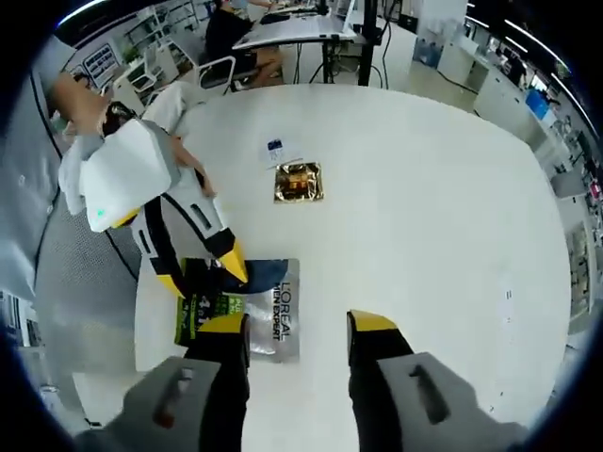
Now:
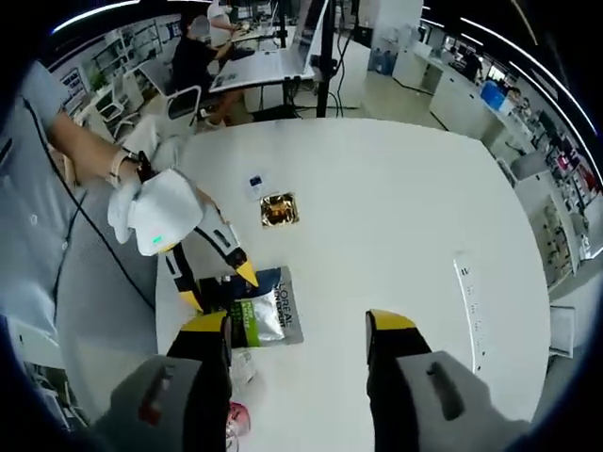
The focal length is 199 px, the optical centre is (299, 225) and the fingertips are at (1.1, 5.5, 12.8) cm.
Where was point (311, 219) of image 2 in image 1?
[336, 198]
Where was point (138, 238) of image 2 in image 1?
[87, 209]
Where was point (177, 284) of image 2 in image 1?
[154, 265]
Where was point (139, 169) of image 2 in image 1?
[104, 122]
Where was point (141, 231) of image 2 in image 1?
[89, 200]
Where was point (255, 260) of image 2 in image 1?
[257, 245]
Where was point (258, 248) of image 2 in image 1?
[264, 229]
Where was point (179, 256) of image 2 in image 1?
[155, 231]
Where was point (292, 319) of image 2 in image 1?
[290, 331]
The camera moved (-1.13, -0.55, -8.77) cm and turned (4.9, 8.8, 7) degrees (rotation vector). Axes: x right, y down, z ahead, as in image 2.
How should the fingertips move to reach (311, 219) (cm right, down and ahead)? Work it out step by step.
Match in image 1: (336, 198)
Lens distortion: small
With the camera's turn undone = (336, 198) rotated by (-4.9, -8.8, -7) degrees = (302, 213)
Shift in x = 302 − 311 = -9 px, too small to triangulate
Estimated depth ≈ 34.7 cm
Right of the camera = (x − centre x) × depth / focal length = (311 − 299) × 34.7 / 199 = 2.1 cm
Down from the camera = (y − centre y) × depth / focal length = (219 − 225) × 34.7 / 199 = -1.0 cm
From the fingertips = (right, down, depth) − fingertips = (2.1, -1.0, 34.7) − (1.1, 5.5, 12.8) = (1.0, -6.5, 21.9) cm
Is that point where the fingertips would close? no
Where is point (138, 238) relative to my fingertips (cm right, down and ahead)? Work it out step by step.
Match in image 1: (87, 209)
Lens distortion: too large to triangulate
Estimated depth ≈ 13.4 cm
Right of the camera ≈ -14.3 cm
Down from the camera ≈ 1.2 cm
From the fingertips = (right, down, depth) − fingertips = (-14.3, 1.2, 13.4) − (1.1, 5.5, 12.8) = (-15.4, -4.3, 0.6) cm
Is that point where the fingertips would close? no
